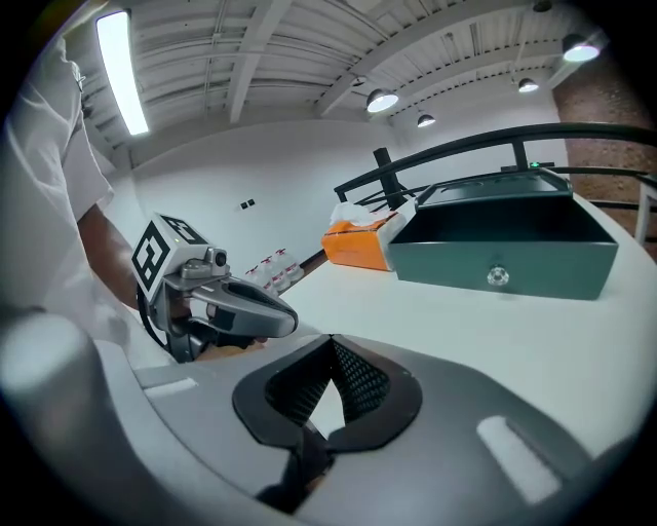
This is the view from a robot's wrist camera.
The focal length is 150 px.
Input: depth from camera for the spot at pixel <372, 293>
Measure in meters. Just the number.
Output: 0.20
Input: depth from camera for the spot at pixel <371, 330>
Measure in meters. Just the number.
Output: 0.15
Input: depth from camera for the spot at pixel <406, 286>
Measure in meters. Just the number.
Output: 0.19
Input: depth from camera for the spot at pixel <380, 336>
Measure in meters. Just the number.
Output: 0.14
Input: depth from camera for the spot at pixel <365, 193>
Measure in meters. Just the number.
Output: 3.09
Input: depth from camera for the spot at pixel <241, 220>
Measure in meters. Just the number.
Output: 2.09
